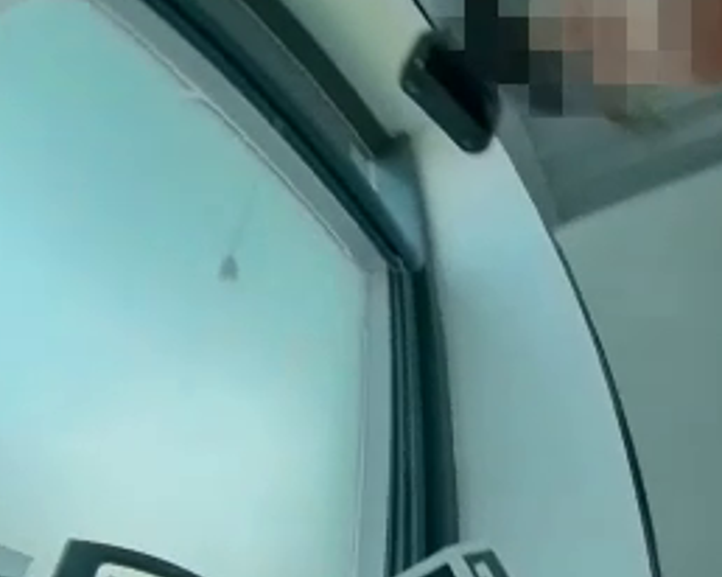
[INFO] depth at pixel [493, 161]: 1126 mm.
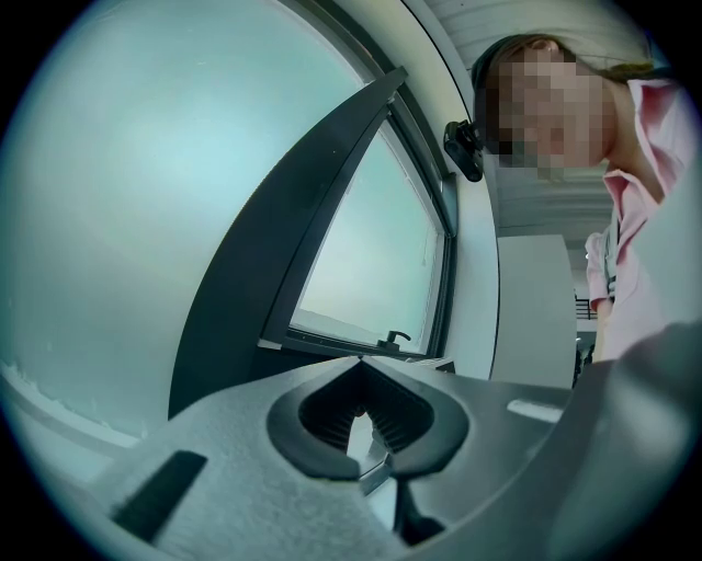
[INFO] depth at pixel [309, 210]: 205 mm.
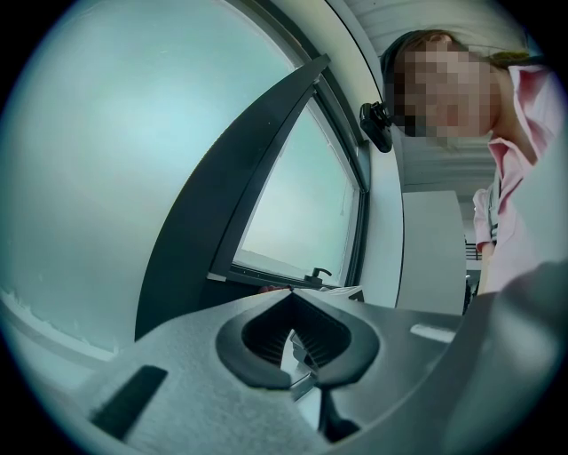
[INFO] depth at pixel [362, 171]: 823 mm.
